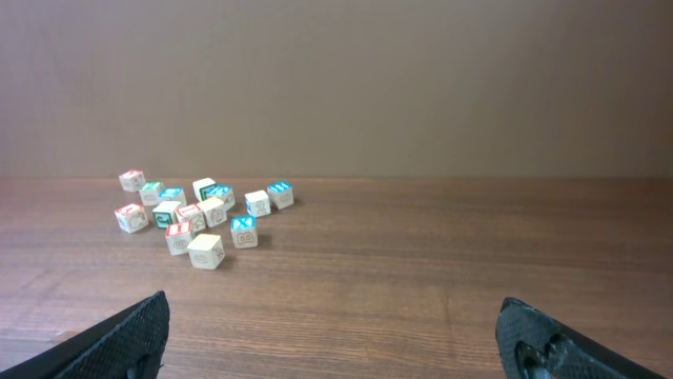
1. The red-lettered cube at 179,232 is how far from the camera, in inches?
Maybe 17.2in.
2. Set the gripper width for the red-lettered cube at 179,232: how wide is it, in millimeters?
33mm
